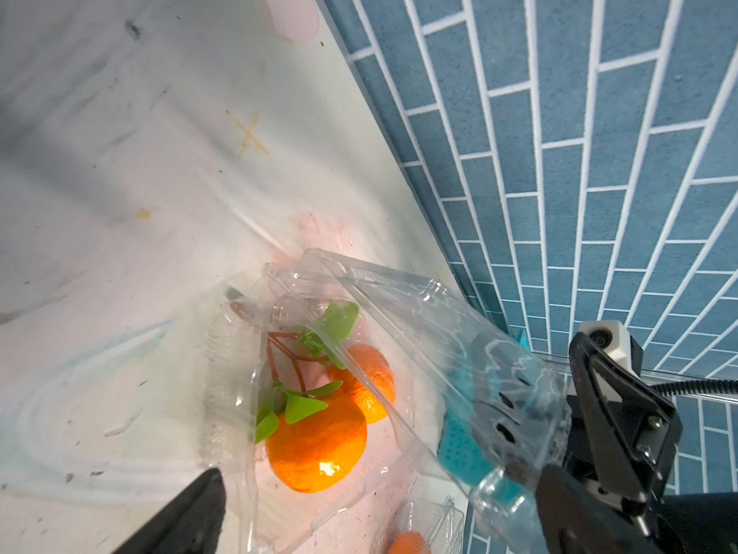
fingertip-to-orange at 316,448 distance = 95 mm.
